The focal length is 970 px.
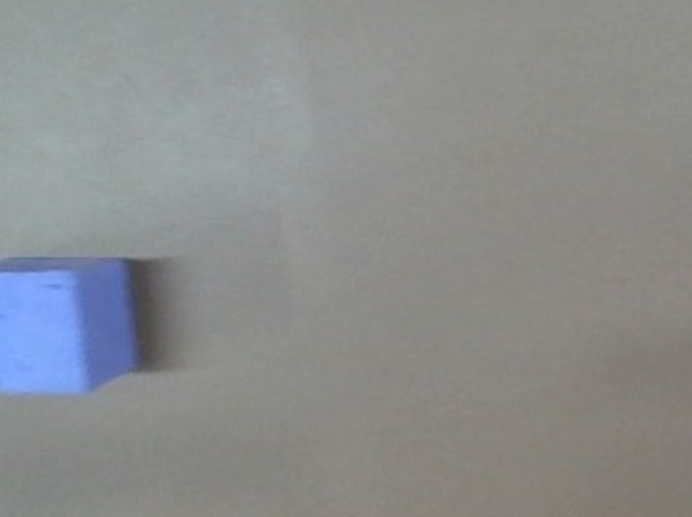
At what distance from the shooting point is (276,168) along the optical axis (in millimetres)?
514

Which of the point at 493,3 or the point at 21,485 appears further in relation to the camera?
the point at 21,485

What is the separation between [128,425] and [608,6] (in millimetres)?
334

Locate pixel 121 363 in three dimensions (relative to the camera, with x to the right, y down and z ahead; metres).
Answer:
(-0.113, 0.055, 0.524)

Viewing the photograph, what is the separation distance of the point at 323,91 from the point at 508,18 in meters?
0.099

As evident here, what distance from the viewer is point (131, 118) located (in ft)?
1.723

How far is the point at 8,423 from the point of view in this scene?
56.1 centimetres

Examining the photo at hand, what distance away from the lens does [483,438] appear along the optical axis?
508mm

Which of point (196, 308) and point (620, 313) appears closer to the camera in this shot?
point (620, 313)

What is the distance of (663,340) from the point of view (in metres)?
0.483

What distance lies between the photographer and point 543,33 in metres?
0.478

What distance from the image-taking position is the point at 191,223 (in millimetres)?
526

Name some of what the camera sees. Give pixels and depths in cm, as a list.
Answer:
- purple-blue cube [41, 325]: 48.5 cm

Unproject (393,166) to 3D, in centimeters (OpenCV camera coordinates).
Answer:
(2.6, -4.6, 50.1)

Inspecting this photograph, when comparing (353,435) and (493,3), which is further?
(353,435)

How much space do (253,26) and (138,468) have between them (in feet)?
0.797

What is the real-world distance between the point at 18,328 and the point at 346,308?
155 millimetres

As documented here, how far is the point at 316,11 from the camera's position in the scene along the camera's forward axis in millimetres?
500
